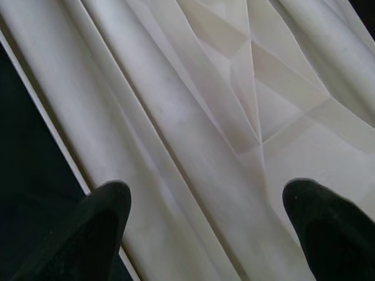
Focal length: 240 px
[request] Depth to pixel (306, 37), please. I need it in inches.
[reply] 7.6 in
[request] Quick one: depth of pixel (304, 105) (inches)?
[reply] 7.1 in
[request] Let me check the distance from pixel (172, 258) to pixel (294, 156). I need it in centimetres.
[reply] 10.4 cm
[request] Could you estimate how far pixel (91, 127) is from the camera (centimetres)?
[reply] 12.5 cm
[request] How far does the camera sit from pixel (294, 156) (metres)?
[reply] 0.164 m
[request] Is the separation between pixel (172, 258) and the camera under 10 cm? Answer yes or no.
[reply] no
